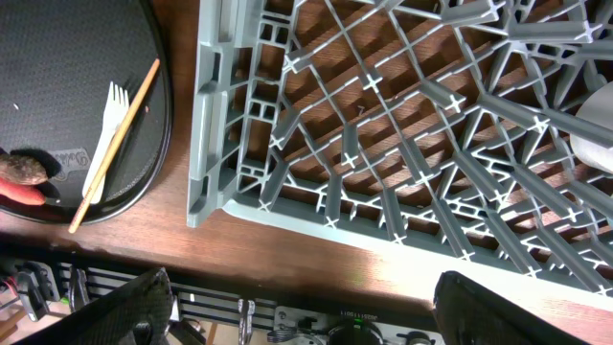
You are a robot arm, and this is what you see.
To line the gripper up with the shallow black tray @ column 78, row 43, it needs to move 22.4cm to the left.
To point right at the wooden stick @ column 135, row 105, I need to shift 17.2cm to the left and 0.2cm up.
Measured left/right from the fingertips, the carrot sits 33.4cm to the left.
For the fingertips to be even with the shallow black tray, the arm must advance 25.5cm.
